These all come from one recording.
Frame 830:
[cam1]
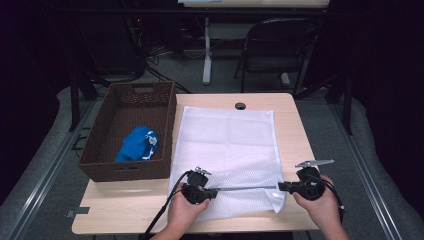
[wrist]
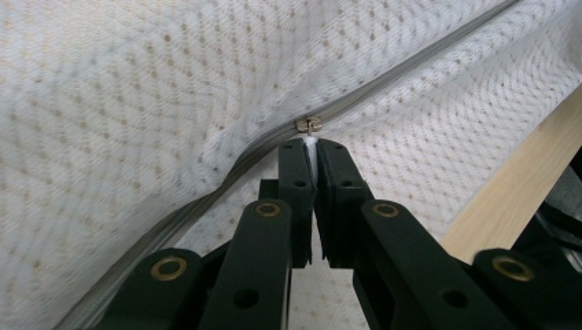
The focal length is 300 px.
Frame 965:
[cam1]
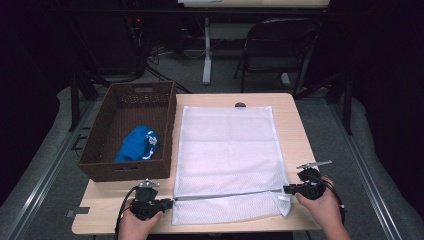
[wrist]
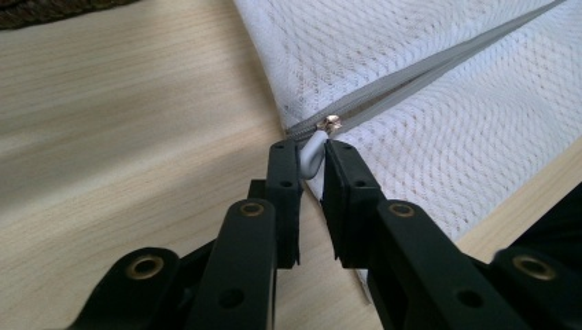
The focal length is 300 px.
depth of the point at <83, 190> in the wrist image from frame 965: 0.100 meters
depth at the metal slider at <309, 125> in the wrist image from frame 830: 0.121 meters
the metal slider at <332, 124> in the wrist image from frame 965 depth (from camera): 0.121 meters
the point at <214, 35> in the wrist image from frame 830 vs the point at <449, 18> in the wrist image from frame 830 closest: The point at <214, 35> in the wrist image from frame 830
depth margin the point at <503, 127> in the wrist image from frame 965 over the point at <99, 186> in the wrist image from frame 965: 0.068 meters
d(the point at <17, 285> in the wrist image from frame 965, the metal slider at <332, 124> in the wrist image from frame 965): 0.116 meters
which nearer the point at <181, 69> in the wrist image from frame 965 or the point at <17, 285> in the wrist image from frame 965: The point at <17, 285> in the wrist image from frame 965
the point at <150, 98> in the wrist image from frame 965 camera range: 0.113 meters
